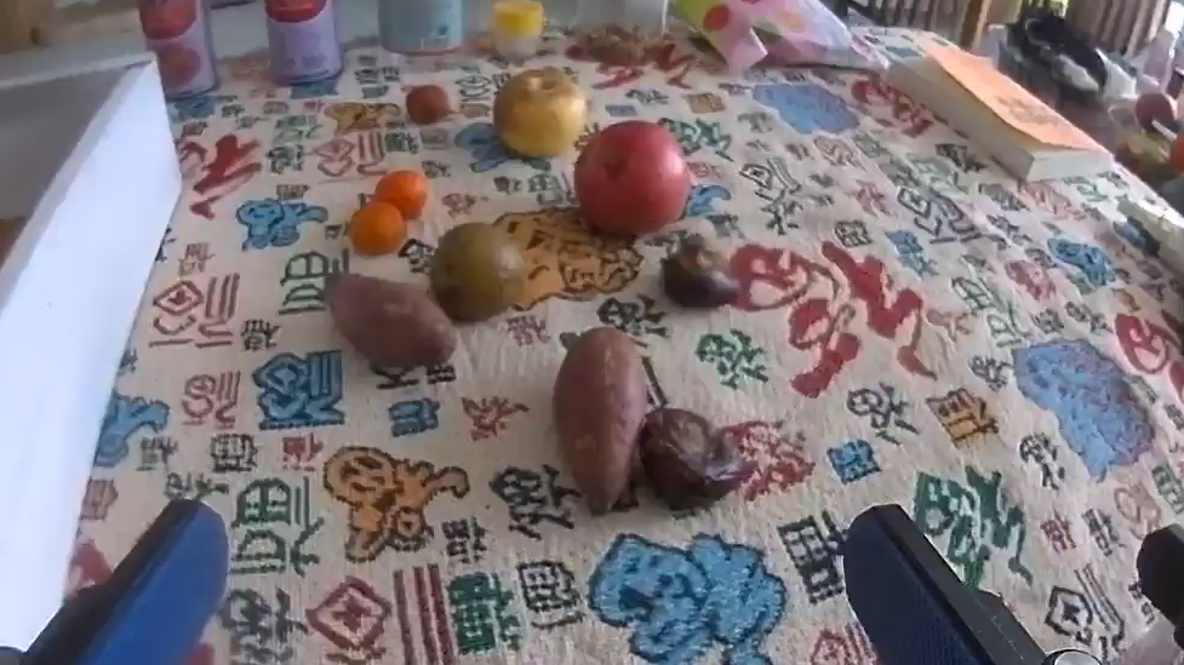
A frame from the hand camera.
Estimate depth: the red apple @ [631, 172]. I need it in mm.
About 412 millimeters

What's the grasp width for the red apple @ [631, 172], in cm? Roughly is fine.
About 7 centimeters

